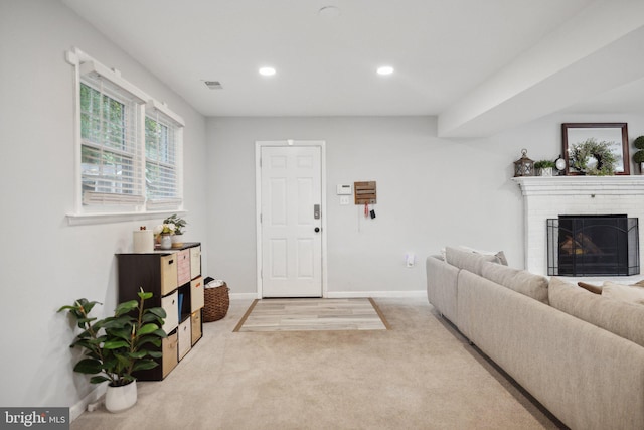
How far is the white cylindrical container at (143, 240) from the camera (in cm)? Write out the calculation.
Opposite edges: (143, 225), (143, 253)
Physical size ≈ 20.7 cm
Size in the image = 253 − 225 = 28 px
Focal length ≈ 360 px
Depth = focal length × physical size / size in the image = 360 × 20.7 / 28 = 266.1 cm
